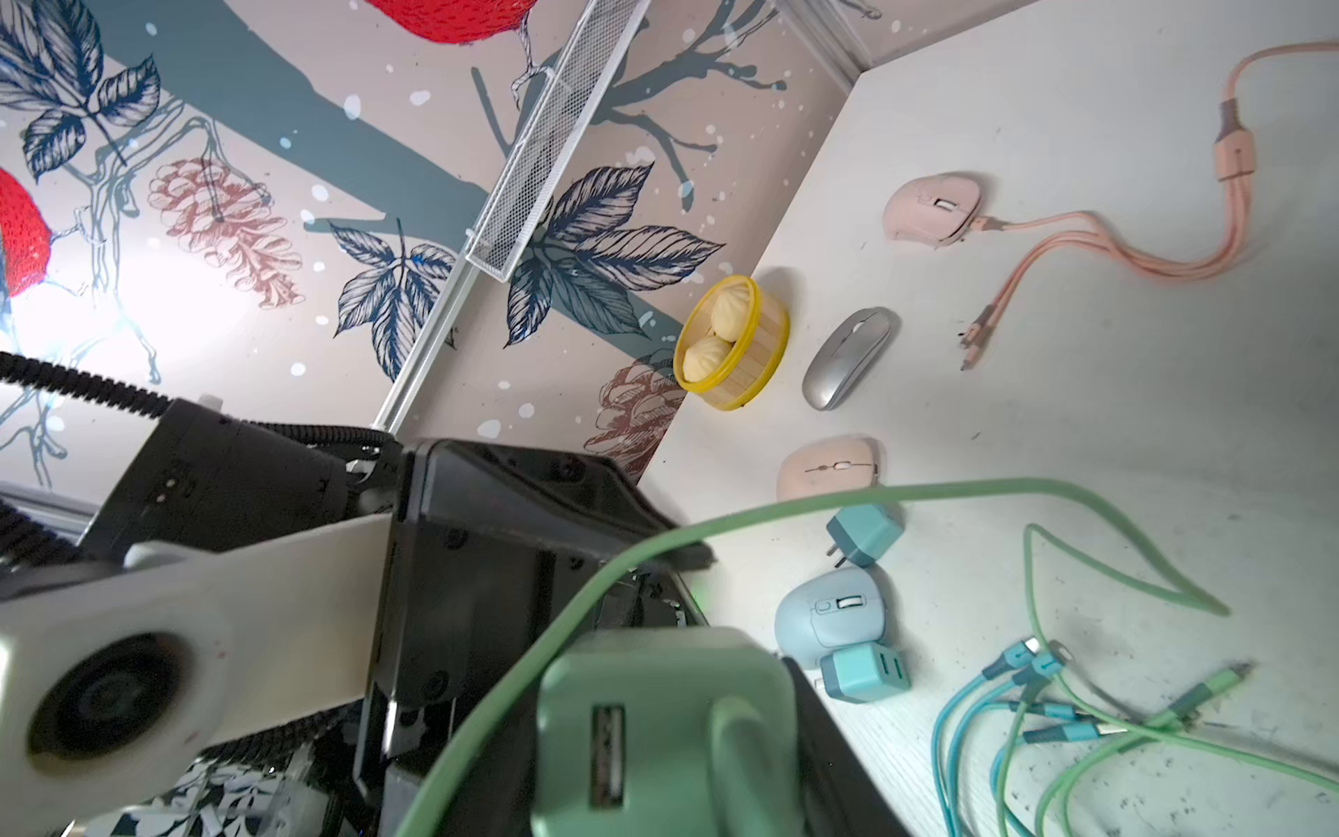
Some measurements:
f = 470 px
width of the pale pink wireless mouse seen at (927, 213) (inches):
3.3
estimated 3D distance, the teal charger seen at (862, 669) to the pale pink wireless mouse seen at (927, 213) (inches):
15.1
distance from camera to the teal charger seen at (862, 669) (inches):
12.8
